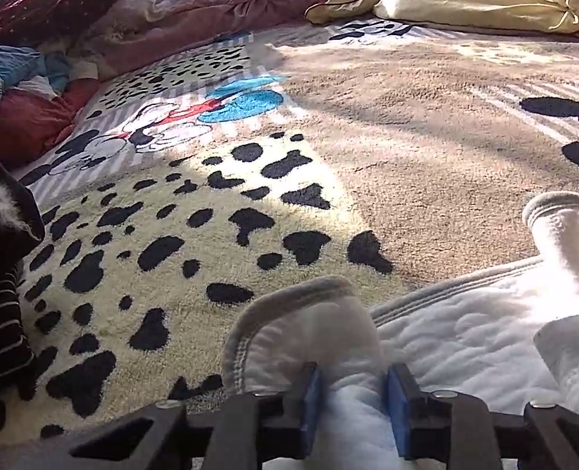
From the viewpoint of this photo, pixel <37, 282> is 28.8 centimetres away.
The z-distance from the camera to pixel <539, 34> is 59.4 centimetres.
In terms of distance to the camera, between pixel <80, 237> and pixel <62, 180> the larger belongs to pixel <62, 180>.
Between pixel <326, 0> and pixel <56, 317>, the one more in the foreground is pixel <56, 317>.
